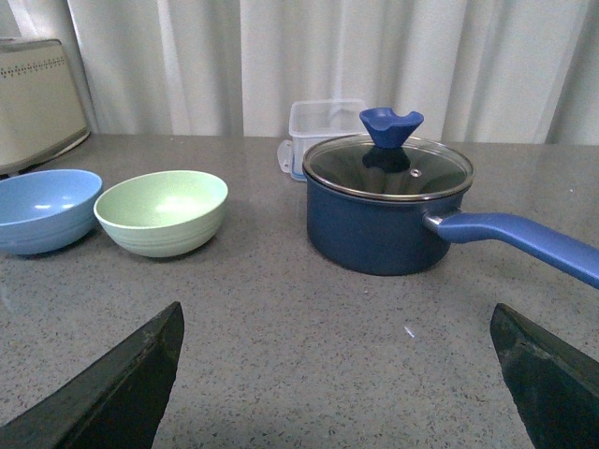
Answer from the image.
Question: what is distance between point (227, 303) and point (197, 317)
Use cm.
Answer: 2.9

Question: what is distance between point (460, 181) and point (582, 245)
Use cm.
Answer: 12.2

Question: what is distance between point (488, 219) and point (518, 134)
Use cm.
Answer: 55.9

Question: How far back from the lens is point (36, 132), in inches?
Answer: 24.1

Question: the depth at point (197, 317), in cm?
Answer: 31.4

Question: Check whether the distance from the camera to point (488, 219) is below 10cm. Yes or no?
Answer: No.

